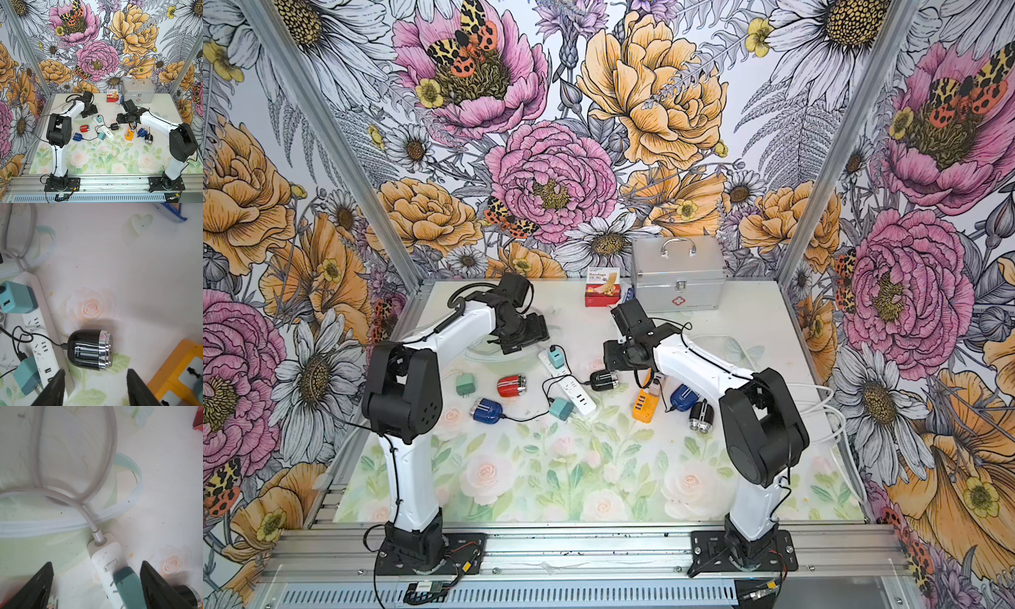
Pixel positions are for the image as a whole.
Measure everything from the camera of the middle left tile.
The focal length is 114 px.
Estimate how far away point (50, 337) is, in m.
0.200
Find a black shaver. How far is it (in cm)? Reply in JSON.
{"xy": [87, 349], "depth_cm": 16.7}
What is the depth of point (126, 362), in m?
0.184
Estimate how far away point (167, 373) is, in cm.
14.6
